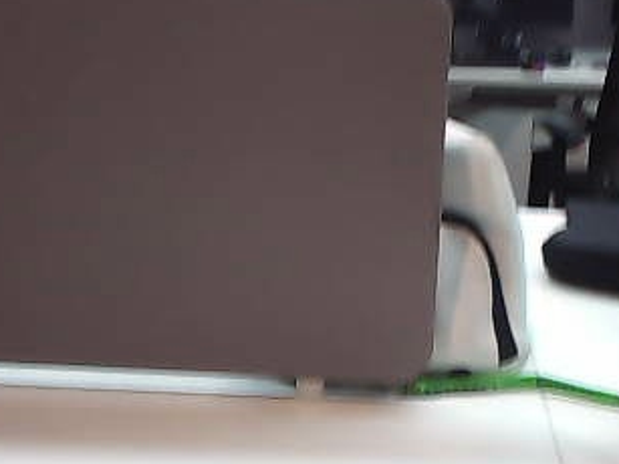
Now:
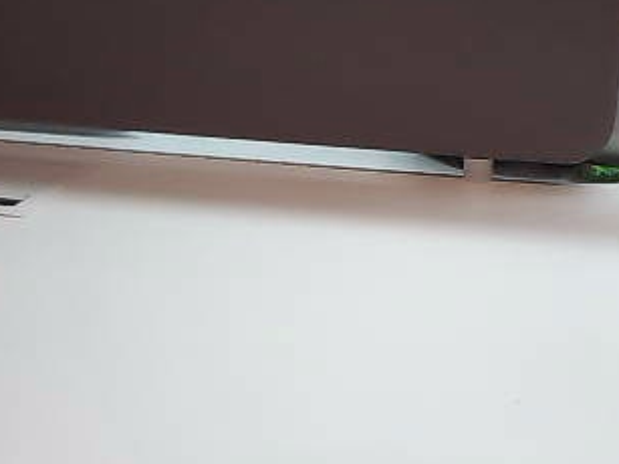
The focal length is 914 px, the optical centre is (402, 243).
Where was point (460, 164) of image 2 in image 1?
[293, 384]
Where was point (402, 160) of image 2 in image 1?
[239, 383]
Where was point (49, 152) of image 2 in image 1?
out of view
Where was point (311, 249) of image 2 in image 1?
out of view
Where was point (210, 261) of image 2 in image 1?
out of view
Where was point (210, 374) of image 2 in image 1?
out of view
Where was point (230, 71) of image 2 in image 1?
[66, 304]
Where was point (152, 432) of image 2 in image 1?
out of view
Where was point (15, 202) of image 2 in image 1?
out of view
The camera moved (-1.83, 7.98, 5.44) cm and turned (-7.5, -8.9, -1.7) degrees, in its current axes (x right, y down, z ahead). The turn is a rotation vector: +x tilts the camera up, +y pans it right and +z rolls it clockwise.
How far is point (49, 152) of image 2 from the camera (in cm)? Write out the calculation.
Match in image 1: out of view, so can't triangulate
Depth: about 77.2 cm
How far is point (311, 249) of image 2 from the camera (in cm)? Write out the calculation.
Match in image 1: out of view, so can't triangulate
Depth: about 60.0 cm
